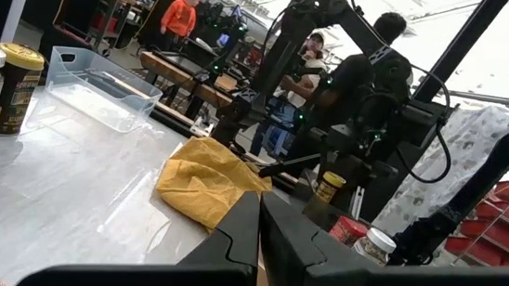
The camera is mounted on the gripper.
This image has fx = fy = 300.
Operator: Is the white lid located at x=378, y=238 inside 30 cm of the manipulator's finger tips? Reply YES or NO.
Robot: NO.
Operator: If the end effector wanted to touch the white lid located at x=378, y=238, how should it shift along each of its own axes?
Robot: Right: 21.5 cm, then down: 22.8 cm, then forward: 29.9 cm.
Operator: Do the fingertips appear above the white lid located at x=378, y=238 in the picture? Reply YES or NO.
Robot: YES.
